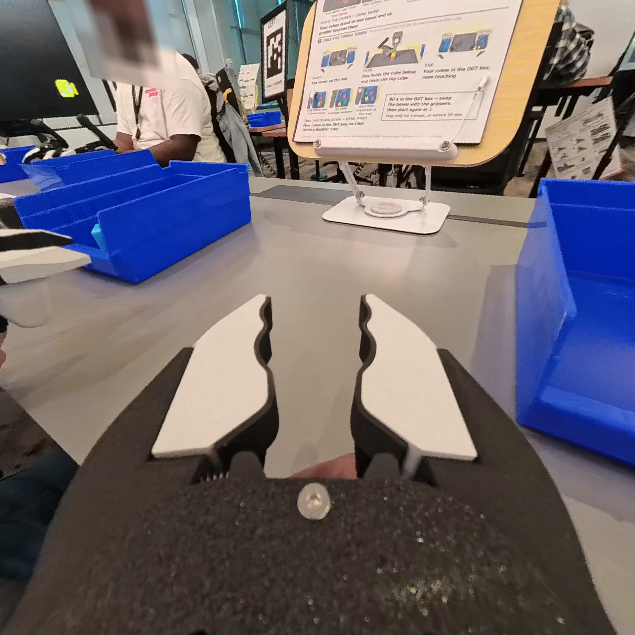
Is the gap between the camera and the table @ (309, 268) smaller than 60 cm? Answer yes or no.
Yes
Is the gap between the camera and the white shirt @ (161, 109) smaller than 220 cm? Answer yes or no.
Yes
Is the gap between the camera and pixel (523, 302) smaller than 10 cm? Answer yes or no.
No
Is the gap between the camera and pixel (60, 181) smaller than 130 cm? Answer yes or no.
Yes
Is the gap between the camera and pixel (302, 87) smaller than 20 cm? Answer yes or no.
No
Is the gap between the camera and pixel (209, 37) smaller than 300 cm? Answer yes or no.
No
